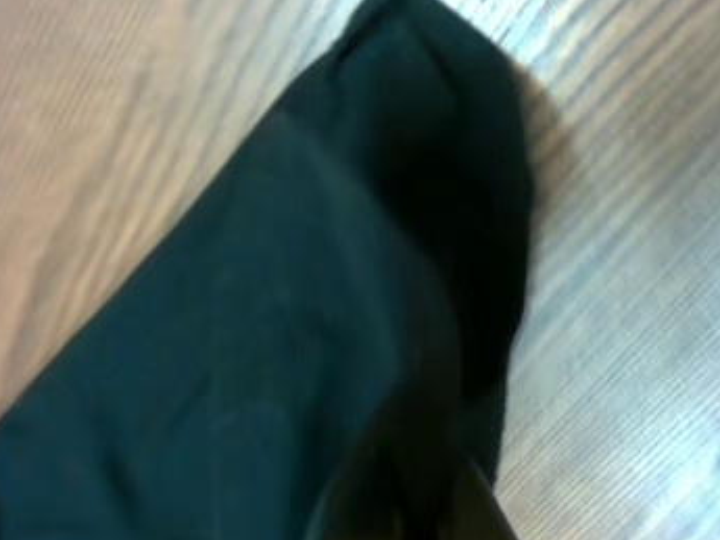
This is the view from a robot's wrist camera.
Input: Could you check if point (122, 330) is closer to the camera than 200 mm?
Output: no
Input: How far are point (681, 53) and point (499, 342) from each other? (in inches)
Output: ~5.1 in
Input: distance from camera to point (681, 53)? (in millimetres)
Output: ~225 mm
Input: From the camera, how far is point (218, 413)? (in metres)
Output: ~0.322 m
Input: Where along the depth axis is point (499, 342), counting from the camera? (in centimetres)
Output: ~27.6 cm
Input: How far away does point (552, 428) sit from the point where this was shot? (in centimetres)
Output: ~28.5 cm
